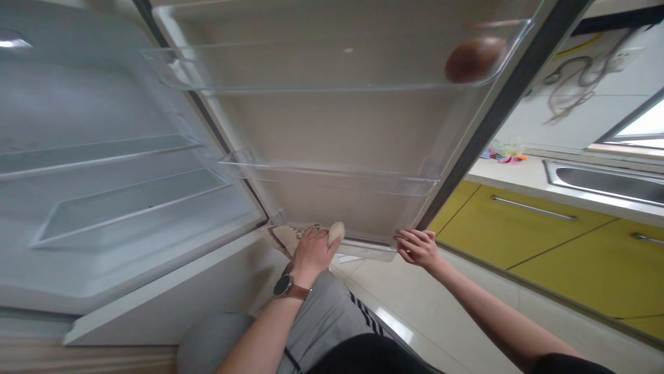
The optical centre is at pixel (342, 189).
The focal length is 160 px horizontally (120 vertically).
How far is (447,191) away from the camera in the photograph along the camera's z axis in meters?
0.319

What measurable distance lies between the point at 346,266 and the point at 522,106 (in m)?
1.544

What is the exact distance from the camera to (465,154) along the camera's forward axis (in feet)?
0.855

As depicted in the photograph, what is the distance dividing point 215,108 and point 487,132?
43.3 centimetres

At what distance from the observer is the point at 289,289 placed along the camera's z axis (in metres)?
0.295

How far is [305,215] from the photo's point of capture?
511 millimetres

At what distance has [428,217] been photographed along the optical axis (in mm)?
386

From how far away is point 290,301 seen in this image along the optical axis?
287 millimetres

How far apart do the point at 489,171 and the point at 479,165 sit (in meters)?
0.107

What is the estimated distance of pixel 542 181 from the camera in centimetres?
69.0

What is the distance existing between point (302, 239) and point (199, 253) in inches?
15.90

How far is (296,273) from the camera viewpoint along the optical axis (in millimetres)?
333

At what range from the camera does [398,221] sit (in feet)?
1.429

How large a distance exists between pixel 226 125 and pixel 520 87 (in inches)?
17.33

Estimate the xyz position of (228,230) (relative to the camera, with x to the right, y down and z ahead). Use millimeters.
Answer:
(-412, 197, 583)

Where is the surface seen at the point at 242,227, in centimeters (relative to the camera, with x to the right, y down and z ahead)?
(-37.7, 19.0, 60.4)

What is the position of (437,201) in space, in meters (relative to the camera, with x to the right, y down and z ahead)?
(0.203, 0.034, 0.344)
